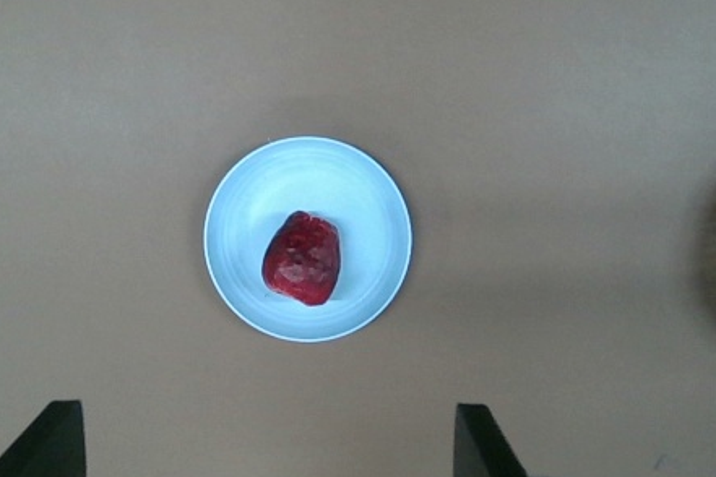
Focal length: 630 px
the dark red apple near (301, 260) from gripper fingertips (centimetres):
37.9
